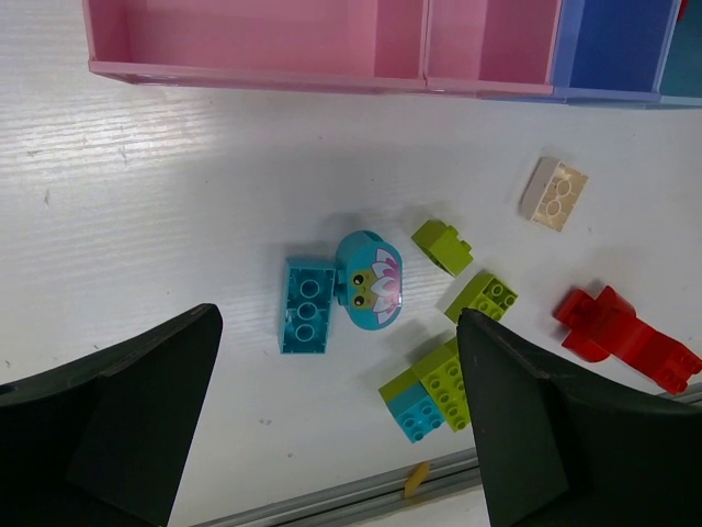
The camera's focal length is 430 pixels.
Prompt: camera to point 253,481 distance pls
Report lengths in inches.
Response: Around 13.7 in

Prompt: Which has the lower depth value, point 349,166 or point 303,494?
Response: Point 349,166

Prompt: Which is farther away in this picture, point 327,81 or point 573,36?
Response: Point 573,36

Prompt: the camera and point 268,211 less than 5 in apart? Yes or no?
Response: No

